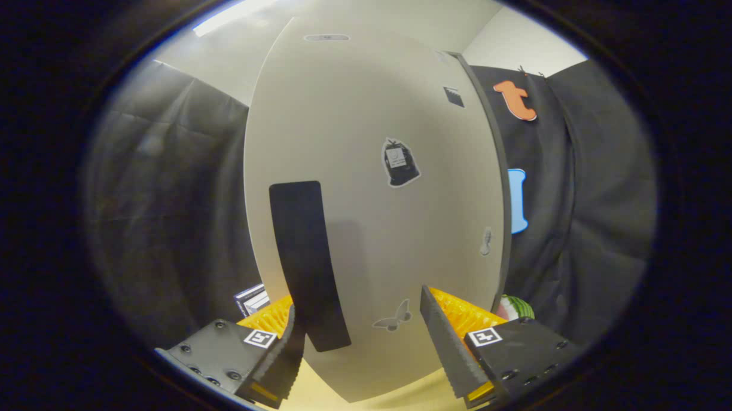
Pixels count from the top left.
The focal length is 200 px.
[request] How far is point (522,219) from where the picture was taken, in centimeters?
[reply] 59.1 cm
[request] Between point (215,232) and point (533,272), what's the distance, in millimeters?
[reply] 1316 mm
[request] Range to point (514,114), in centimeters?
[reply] 54.2 cm
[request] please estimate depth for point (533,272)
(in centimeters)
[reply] 56.7 cm
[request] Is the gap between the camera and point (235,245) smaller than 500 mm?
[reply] no
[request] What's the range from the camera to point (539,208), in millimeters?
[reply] 556 mm
